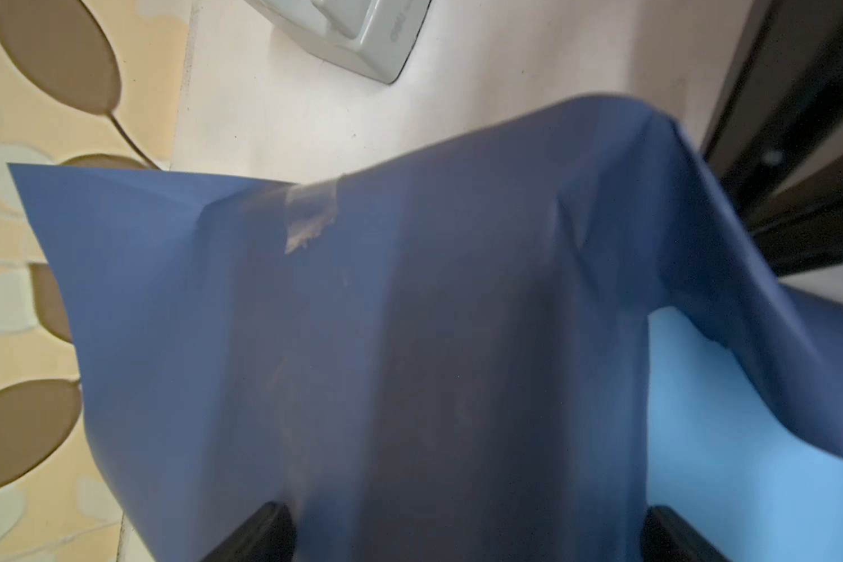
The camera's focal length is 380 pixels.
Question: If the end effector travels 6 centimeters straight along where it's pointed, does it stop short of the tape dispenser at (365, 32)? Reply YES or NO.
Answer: YES

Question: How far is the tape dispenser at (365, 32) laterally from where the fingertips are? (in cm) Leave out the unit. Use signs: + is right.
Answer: -4.6

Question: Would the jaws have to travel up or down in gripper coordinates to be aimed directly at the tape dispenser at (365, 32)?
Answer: up

